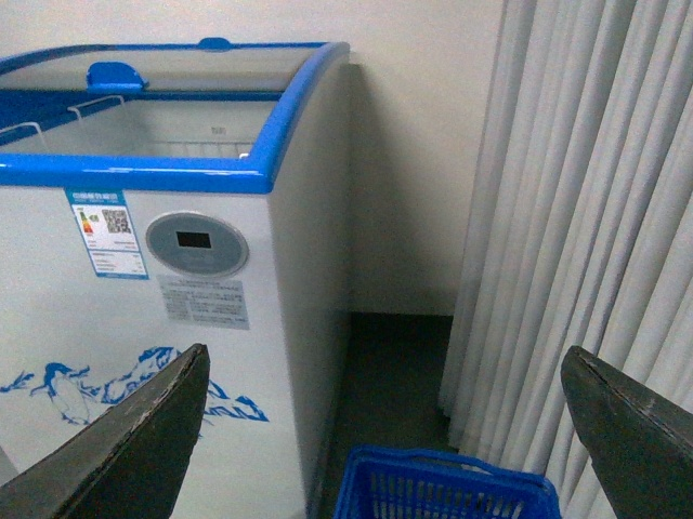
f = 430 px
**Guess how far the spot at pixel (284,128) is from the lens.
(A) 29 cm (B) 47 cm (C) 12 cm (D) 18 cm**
B

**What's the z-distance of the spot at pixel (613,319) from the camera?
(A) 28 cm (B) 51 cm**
B

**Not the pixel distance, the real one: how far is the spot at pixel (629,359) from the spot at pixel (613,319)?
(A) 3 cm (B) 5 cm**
B

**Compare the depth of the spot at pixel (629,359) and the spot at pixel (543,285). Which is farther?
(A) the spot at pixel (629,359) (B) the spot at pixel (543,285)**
B

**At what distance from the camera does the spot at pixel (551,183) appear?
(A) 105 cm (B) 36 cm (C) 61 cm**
C

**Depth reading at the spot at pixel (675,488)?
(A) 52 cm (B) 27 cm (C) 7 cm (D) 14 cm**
C

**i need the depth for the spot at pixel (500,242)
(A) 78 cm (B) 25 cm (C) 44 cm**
A

